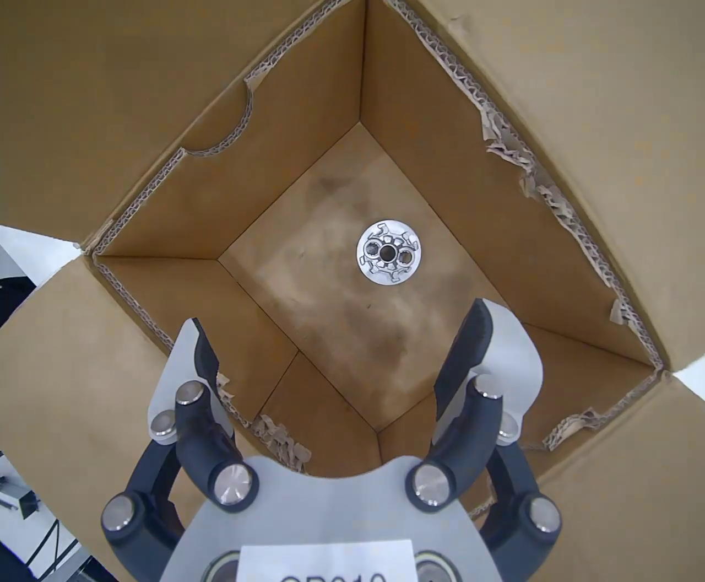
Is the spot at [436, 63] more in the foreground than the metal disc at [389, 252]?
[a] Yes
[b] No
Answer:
a
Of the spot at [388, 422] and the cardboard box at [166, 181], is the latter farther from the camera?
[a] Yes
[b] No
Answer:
b
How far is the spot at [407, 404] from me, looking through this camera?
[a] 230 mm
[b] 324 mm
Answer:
b
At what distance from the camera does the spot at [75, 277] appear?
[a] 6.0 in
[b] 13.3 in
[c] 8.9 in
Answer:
a
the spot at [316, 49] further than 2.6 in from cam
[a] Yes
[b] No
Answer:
a
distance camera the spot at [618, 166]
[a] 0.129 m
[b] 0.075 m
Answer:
a
